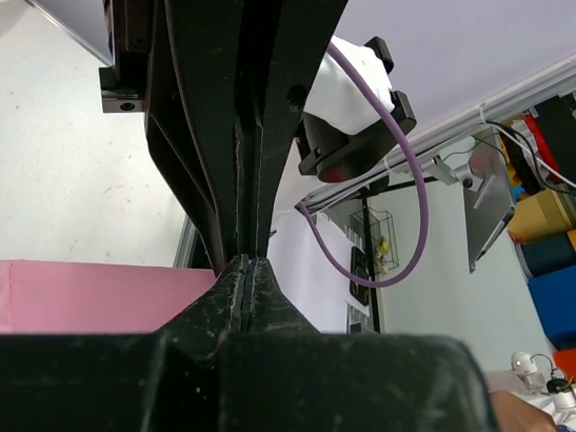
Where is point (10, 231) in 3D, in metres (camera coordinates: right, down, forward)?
(-0.335, 0.018, 0.477)

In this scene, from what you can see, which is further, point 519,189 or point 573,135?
point 519,189

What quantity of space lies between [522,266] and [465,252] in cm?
29.3

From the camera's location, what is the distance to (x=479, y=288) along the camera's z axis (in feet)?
7.614

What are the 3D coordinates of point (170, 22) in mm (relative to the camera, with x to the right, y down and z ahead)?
(-31, -50, 106)

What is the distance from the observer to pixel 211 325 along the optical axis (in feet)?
0.274

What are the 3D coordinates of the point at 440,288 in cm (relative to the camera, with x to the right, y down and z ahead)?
(88.8, 42.1, 244.6)

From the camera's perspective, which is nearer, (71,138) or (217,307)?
(217,307)

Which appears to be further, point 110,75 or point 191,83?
point 110,75

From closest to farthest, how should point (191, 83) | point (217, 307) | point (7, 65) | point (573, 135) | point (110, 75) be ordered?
point (217, 307), point (191, 83), point (110, 75), point (7, 65), point (573, 135)

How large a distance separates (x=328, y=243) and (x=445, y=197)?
185.7 cm

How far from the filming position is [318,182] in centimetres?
48.5

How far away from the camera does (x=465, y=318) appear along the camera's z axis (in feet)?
7.500

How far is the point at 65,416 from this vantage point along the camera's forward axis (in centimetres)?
3.0

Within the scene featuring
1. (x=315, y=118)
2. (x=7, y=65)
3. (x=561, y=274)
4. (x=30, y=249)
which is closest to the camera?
(x=315, y=118)

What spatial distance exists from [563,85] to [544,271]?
1810 mm

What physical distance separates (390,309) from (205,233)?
255.9 centimetres

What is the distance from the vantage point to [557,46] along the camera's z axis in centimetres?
72.6

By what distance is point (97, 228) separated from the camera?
1.880 ft

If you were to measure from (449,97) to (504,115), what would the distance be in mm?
108

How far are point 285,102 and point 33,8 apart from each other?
0.700 metres

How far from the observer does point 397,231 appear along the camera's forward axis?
2.872 metres

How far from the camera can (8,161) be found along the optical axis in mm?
508
